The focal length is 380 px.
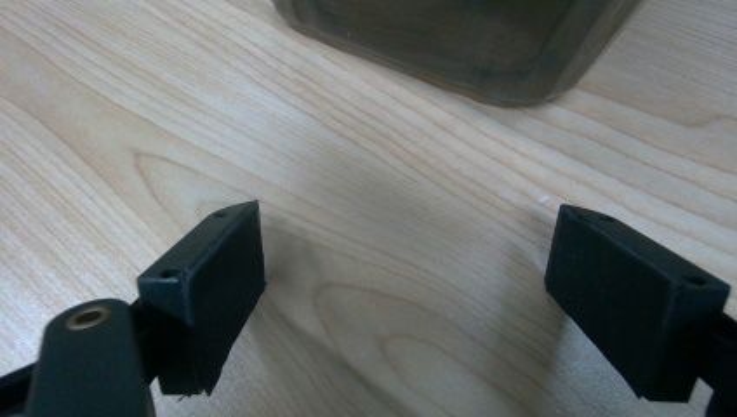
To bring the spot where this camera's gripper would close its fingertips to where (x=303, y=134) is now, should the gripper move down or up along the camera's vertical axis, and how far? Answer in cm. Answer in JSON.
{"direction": "up", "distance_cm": 3.1}

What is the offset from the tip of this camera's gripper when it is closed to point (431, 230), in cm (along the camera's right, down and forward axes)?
(1.0, 0.0, -0.3)

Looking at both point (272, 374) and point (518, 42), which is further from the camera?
point (518, 42)

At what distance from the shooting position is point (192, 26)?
15.2cm

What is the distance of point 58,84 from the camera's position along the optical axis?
13.7 centimetres

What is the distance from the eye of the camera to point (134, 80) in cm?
13.8

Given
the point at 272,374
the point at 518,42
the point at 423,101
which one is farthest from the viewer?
the point at 423,101

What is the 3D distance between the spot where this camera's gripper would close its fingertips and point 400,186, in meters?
0.014

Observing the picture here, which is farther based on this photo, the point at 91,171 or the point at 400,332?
the point at 91,171

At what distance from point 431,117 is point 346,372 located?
0.085m

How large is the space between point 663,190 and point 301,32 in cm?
13.9

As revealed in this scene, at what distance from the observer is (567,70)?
11.9 centimetres

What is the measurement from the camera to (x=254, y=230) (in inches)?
3.40

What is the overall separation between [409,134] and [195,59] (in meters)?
0.087

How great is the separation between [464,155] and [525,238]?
0.106ft

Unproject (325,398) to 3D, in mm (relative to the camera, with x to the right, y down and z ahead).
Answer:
(-10, 45, 89)

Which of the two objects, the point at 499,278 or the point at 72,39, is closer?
the point at 499,278

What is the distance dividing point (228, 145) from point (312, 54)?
5.0cm

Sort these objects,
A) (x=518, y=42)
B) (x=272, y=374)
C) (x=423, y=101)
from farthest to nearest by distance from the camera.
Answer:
(x=423, y=101) → (x=518, y=42) → (x=272, y=374)

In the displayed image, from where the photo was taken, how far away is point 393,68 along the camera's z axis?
0.141 m

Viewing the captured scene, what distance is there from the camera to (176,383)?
0.211 feet

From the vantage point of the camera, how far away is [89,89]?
0.446 feet

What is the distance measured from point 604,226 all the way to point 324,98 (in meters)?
0.096

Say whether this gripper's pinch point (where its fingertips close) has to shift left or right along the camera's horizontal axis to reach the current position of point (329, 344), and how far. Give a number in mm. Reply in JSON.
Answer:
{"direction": "left", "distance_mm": 18}

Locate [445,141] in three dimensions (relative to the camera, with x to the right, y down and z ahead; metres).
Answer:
(0.026, -0.022, 0.124)

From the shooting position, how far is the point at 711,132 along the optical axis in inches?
4.96

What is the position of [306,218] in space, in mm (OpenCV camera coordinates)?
(-18, 3, 111)
